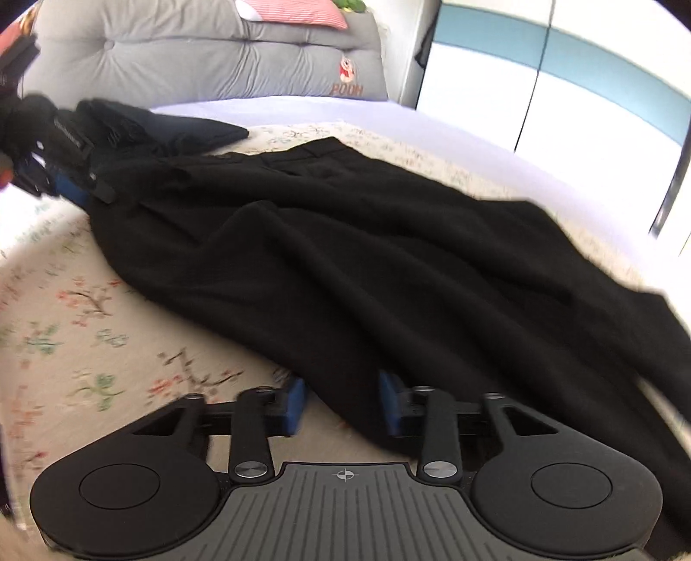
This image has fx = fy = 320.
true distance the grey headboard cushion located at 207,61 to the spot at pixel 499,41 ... 57.6 in
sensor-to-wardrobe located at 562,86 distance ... 41.2 in
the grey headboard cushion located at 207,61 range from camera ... 26.1 in
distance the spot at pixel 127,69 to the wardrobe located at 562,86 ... 68.3 in
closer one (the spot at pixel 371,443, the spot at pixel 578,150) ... the spot at pixel 371,443
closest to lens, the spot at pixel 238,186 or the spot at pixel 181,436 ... the spot at pixel 181,436
